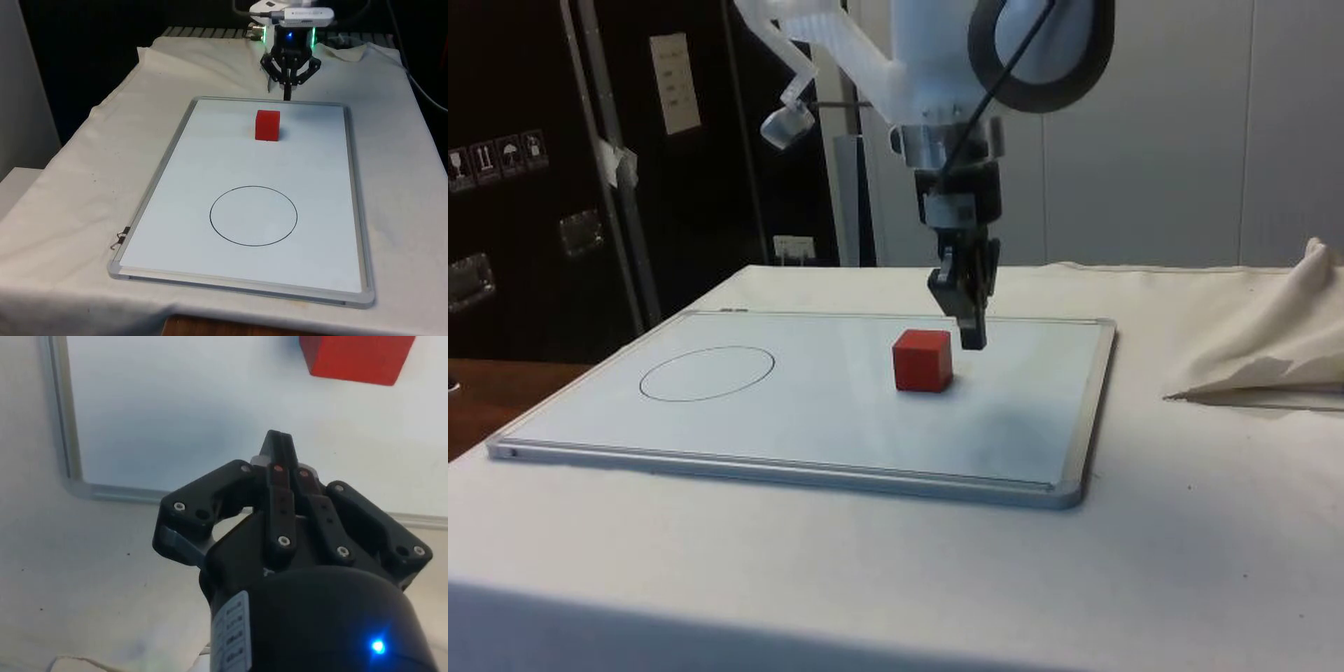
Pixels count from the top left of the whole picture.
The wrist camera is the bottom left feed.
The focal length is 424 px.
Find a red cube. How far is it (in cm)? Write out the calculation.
Position in the image: (356, 357)
Edge pixels: (305, 360), (405, 360)
Span in the image = 405 - 305 = 100 px
Actual span ≈ 5.4 cm
Depth = focal length × actual span / span in the image = 424 × 5.4 / 100 = 22.9 cm
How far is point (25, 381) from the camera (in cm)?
30.6
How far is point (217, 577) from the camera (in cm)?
13.7
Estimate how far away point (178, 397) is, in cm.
30.6
